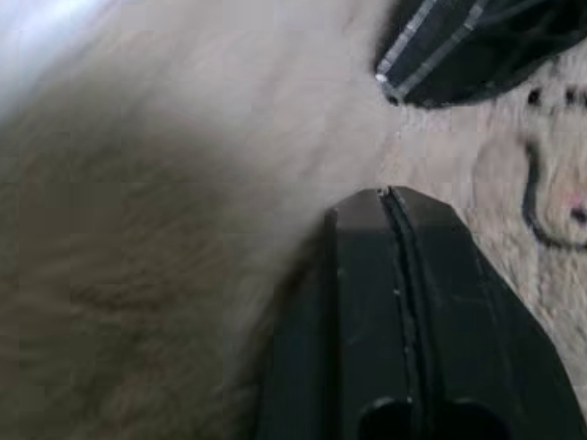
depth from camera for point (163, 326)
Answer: 75 mm
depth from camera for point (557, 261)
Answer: 100 mm
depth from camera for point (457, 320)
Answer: 65 mm
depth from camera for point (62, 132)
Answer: 83 mm
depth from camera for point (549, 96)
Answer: 124 mm
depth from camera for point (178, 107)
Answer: 92 mm
